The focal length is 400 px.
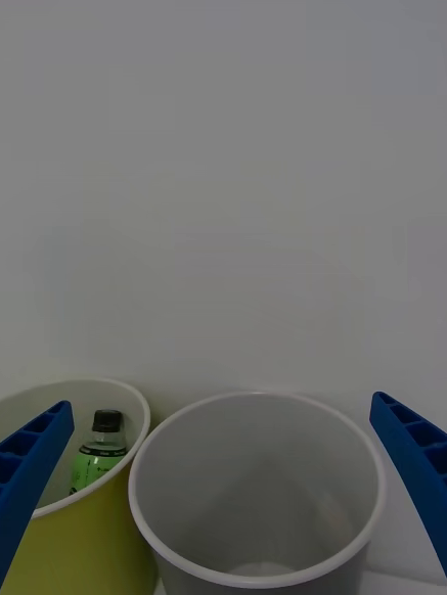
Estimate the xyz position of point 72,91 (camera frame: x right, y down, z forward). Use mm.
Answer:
(-142, -193, 371)

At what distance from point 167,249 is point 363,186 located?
0.19m

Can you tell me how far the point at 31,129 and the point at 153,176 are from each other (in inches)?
5.49

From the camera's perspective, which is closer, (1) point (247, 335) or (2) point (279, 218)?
(2) point (279, 218)

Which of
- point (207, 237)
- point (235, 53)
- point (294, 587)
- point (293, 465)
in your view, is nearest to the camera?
point (294, 587)

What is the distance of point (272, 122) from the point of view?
1.092 ft

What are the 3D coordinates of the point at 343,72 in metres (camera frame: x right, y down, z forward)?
(0.093, -0.175, 0.308)

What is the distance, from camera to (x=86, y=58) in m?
0.36

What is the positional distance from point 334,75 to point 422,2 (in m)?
0.07

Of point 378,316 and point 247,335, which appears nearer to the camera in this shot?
point 378,316

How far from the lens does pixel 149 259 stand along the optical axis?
403 mm

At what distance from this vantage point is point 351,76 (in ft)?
1.01

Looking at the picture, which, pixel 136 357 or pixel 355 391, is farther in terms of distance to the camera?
pixel 136 357

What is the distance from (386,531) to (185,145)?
0.47 meters

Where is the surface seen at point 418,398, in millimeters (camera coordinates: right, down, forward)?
(185, 96, 382)

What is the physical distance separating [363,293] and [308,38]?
0.21 metres

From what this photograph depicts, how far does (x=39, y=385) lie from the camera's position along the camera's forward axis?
482mm

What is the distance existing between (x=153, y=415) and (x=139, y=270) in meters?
0.19

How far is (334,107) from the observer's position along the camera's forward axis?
12.48 inches

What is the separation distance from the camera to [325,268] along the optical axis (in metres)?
0.36

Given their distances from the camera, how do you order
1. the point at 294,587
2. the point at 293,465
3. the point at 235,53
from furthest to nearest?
the point at 293,465, the point at 235,53, the point at 294,587

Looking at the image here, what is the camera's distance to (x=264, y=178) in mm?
348

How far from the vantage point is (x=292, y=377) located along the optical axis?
16.19 inches
